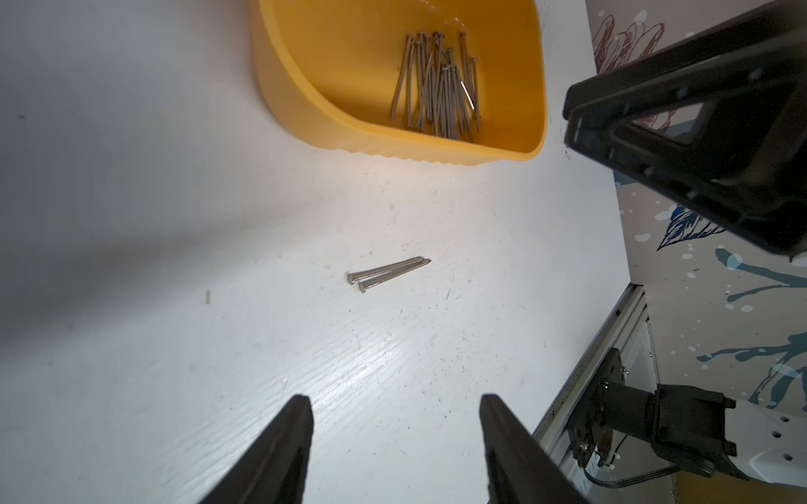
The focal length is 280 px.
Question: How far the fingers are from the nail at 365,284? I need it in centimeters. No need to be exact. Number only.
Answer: 12

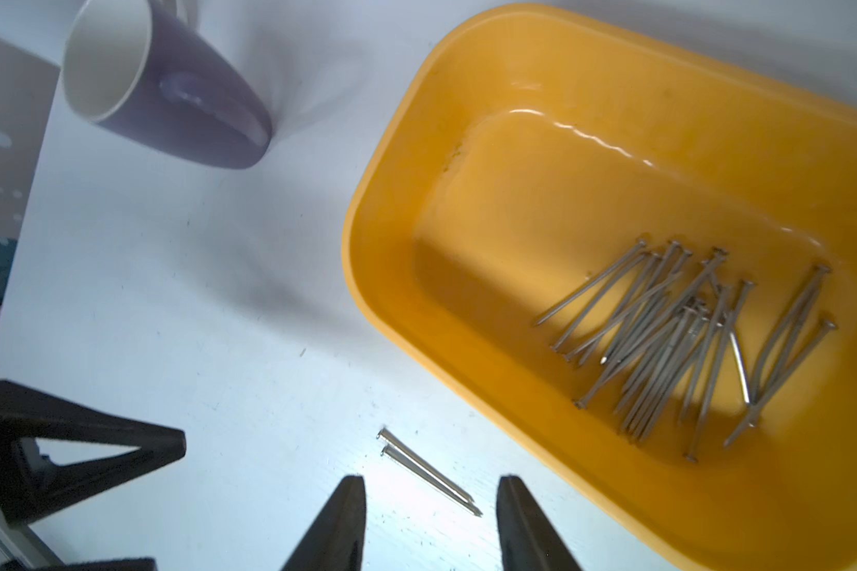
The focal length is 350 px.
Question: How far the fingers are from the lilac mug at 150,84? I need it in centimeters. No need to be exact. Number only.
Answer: 25

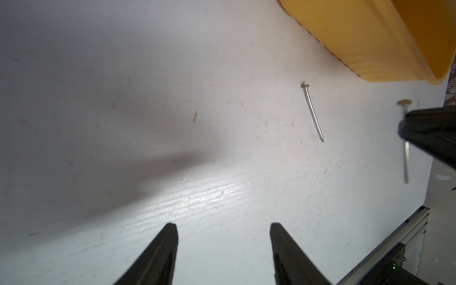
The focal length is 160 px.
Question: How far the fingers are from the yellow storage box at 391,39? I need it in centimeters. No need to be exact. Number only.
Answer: 18

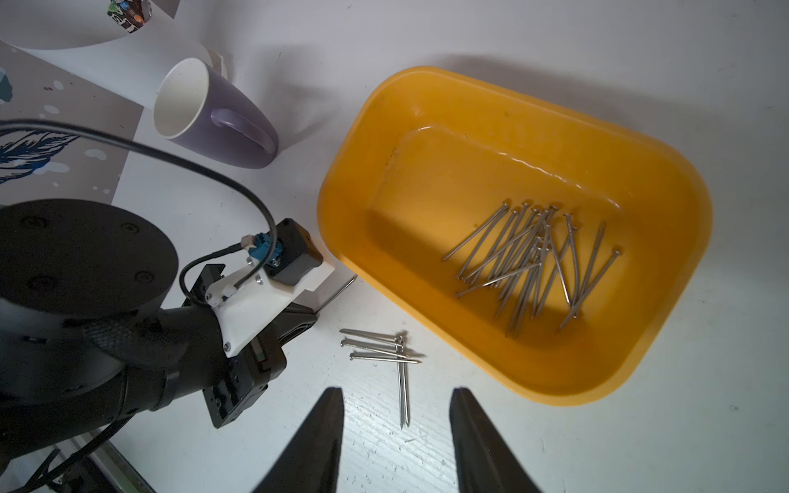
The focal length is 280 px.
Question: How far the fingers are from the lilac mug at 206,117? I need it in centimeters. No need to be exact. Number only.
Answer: 29

